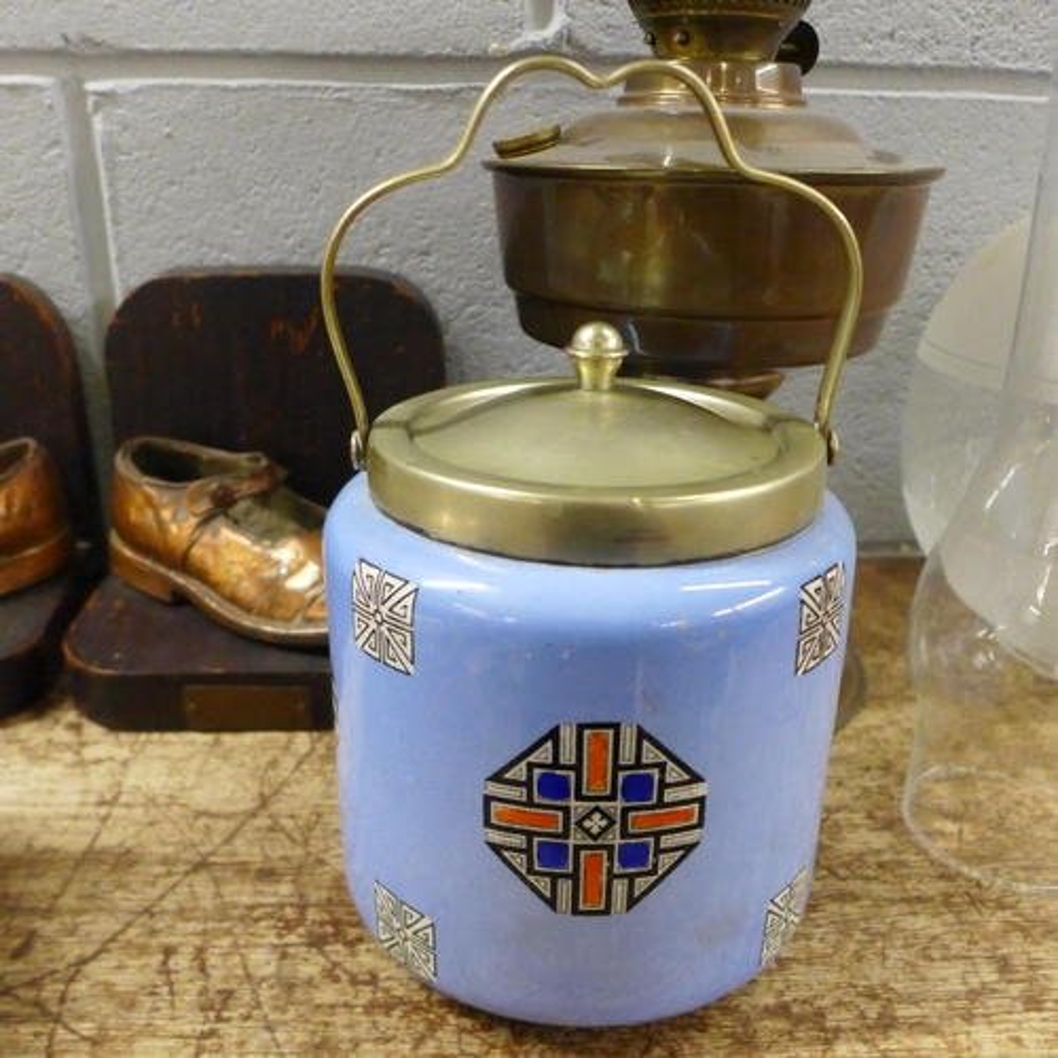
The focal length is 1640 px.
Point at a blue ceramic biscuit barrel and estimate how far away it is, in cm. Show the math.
Location: (587, 688)
Edge pixels: (574, 1025), (599, 326)
Apparent size = sqrt((599 - 574)**2 + (1025 - 326)**2) = 699 px
Real size ~ 16.3 cm
Depth = focal length * real size / apparent size = 1640 * 16.3 / 699 = 38.2 cm
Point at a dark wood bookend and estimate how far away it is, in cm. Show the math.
Location: (240, 405)
Edge pixels: (159, 726), (303, 269)
Apparent size = sqrt((303 - 159)**2 + (726 - 269)**2) = 479 px
Real size ~ 17.7 cm
Depth = focal length * real size / apparent size = 1640 * 17.7 / 479 = 60.6 cm
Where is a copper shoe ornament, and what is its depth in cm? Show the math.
Location: (221, 538)
Edge pixels: (115, 464), (326, 621)
Apparent size = sqrt((326 - 115)**2 + (621 - 464)**2) = 263 px
Real size ~ 9.2 cm
Depth = focal length * real size / apparent size = 1640 * 9.2 / 263 = 57.4 cm
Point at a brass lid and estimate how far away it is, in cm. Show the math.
Location: (597, 468)
Edge pixels: (369, 460), (822, 477)
Apparent size = sqrt((822 - 369)**2 + (477 - 460)**2) = 453 px
Real size ~ 10.5 cm
Depth = focal length * real size / apparent size = 1640 * 10.5 / 453 = 38.0 cm
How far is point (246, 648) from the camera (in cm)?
55.6
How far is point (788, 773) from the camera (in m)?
0.391
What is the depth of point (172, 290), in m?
0.600
